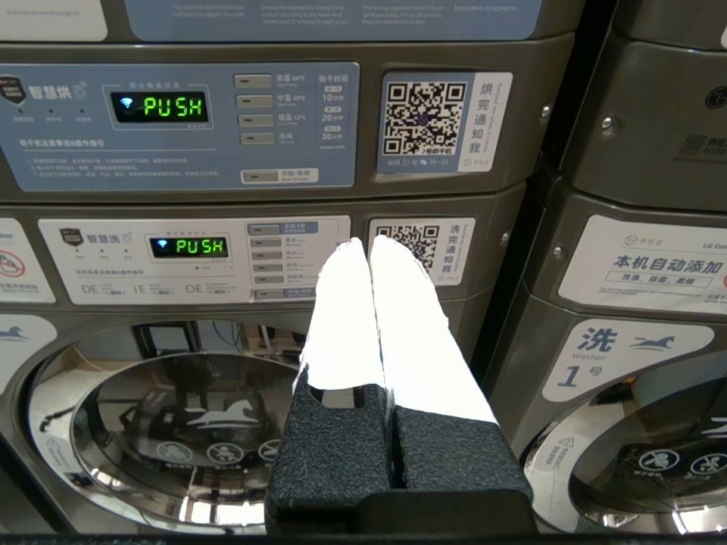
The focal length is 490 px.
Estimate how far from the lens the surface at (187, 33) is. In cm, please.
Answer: 32.9
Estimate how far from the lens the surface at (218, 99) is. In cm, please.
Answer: 36.0
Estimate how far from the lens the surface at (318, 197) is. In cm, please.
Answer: 42.7
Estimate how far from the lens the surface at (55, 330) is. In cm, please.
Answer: 50.6
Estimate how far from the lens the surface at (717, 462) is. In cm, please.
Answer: 80.1
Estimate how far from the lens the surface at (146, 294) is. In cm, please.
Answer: 47.9
